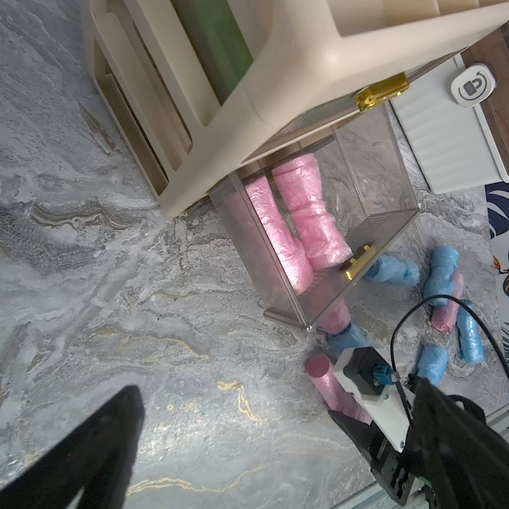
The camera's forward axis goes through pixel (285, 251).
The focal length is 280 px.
1. how far is the pink roll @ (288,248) from the camera along each axis (x right, y down, z forward)? give three numbers in centimetres.
(0.7, 0.6, 25.8)
